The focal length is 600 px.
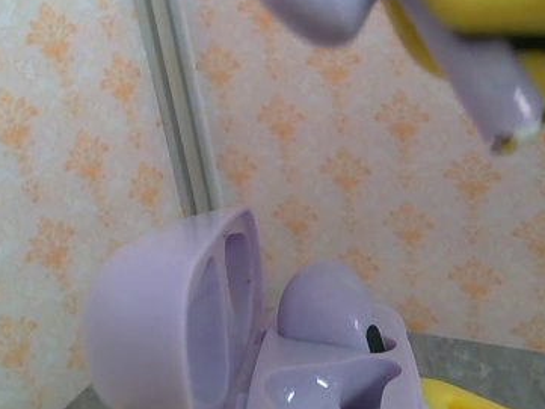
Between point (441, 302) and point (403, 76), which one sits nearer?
point (403, 76)

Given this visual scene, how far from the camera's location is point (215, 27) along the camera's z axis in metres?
0.659

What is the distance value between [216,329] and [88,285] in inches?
23.64

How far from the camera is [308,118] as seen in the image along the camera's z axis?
652 millimetres

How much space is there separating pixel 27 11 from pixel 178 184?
0.877 ft

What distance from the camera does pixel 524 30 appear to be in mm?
47

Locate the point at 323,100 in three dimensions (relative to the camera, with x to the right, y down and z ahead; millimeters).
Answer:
(56, -112, 634)

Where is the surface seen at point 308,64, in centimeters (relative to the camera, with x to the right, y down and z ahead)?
(3.9, -14.9, 62.5)

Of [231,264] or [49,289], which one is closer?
[231,264]

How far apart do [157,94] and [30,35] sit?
17.1cm

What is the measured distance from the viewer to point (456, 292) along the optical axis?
657mm

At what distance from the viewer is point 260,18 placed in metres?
0.629

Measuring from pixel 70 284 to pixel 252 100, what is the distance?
0.901 feet

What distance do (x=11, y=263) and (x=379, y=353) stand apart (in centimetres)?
54.4

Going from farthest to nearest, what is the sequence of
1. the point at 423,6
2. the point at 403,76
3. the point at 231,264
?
1. the point at 403,76
2. the point at 231,264
3. the point at 423,6

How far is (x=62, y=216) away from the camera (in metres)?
0.601

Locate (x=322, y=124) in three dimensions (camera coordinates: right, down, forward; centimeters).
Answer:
(5.5, -8.8, 64.8)

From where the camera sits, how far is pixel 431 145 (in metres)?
0.598

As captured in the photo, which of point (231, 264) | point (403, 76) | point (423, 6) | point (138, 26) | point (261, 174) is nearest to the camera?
point (423, 6)

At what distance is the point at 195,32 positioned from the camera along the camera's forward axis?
0.674m

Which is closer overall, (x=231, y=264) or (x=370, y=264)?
(x=231, y=264)

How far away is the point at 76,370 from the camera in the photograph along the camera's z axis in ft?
2.062

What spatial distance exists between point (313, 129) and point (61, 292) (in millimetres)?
308
